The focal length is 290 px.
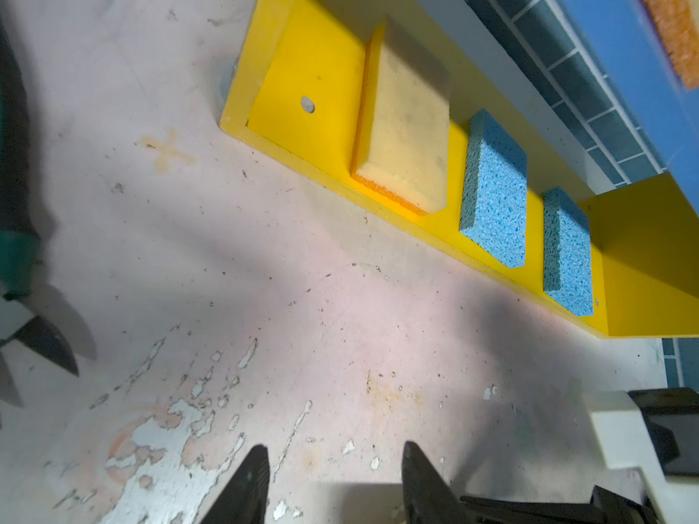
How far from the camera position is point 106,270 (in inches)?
4.85

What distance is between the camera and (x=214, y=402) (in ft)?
0.447

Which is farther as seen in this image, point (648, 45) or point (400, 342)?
point (400, 342)

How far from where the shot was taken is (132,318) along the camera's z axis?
0.410ft

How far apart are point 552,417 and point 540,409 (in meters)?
0.026

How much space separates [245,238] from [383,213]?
102mm

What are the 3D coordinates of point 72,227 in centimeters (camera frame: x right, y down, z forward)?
(-11.9, -1.4, 12.0)

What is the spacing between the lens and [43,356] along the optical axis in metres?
0.100

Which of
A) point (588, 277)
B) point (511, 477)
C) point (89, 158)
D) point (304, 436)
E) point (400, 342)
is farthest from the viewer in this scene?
point (588, 277)

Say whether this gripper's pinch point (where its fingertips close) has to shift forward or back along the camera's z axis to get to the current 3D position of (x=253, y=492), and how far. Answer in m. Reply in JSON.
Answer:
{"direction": "back", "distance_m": 0.020}

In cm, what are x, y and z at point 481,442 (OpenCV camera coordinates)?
(10.8, 13.9, 23.9)

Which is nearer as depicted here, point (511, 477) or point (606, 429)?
point (606, 429)

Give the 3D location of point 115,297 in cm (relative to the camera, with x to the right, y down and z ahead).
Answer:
(-10.4, 1.5, 12.3)

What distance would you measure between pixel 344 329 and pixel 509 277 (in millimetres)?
184

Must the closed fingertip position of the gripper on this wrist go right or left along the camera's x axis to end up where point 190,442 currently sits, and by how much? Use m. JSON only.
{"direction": "left", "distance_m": 0.068}

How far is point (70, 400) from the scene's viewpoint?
4.22 inches

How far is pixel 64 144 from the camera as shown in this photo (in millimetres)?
125

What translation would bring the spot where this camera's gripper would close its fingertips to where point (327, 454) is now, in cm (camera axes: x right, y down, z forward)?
(-0.6, 4.6, 7.3)

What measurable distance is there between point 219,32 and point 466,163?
0.211 m

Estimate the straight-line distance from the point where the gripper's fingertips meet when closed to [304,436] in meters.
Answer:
0.078

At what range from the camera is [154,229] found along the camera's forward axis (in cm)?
13.8

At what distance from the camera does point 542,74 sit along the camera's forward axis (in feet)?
1.530

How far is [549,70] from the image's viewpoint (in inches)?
18.16

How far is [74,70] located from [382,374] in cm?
22.2

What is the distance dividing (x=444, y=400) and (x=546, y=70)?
472 mm

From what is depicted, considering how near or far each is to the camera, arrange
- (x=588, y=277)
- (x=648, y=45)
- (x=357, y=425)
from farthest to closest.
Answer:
(x=588, y=277)
(x=357, y=425)
(x=648, y=45)
